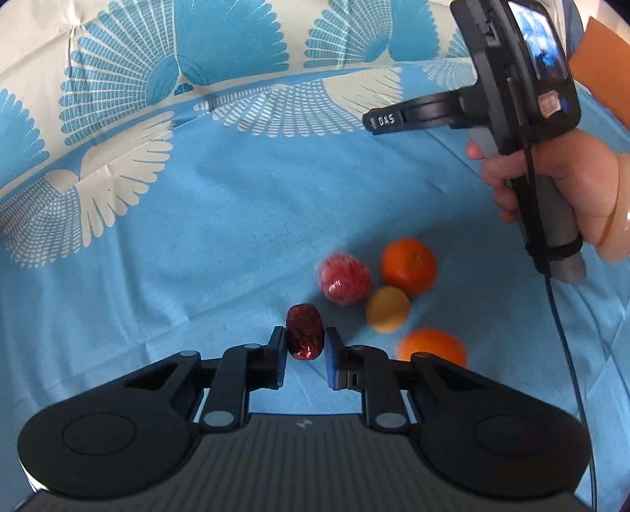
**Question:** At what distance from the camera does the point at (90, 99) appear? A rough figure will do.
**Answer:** ~21 centimetres.

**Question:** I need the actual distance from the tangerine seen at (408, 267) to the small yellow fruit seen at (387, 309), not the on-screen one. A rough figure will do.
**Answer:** ~3 centimetres.

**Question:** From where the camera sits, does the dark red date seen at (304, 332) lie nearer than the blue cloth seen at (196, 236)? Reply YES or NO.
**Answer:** YES.

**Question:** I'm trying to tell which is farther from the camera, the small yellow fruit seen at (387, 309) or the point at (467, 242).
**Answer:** The point at (467, 242).

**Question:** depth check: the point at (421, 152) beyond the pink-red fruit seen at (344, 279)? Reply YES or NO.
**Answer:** YES.

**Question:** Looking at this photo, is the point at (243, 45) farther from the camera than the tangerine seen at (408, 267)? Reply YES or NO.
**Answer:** YES.

